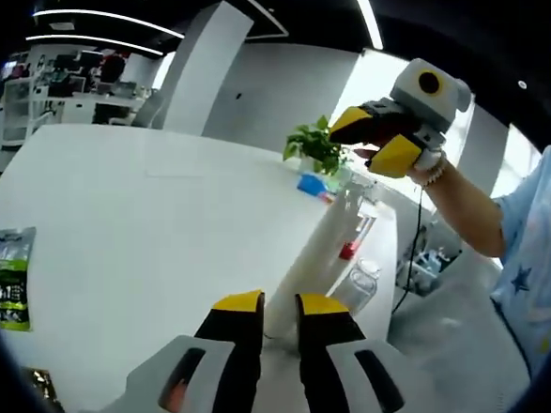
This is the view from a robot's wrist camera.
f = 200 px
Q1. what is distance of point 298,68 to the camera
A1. 2.6 meters

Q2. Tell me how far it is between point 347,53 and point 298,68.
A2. 0.8 meters

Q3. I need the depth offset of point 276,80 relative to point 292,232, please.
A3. 2.3 meters

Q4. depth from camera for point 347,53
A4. 2.1 meters

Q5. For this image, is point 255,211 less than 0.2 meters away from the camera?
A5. no

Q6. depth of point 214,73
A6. 2.3 meters

